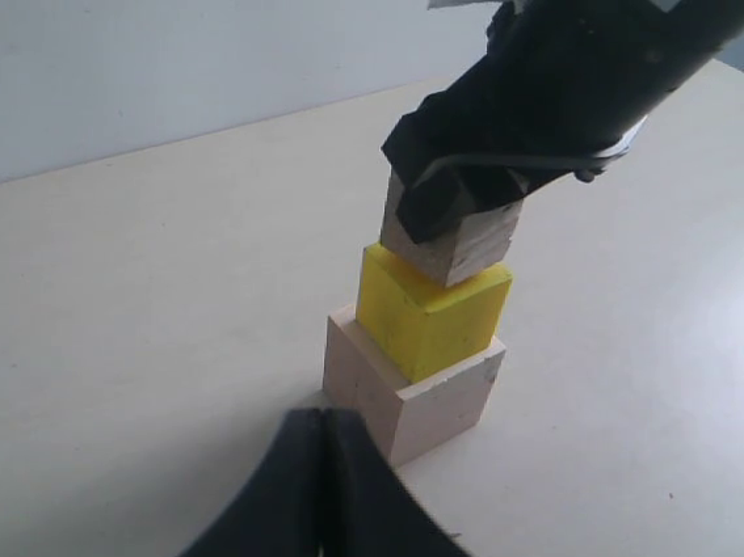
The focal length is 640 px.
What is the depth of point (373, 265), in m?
0.35
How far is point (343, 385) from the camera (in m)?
0.42
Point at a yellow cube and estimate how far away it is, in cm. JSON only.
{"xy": [427, 326], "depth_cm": 33.5}
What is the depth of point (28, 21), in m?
0.54
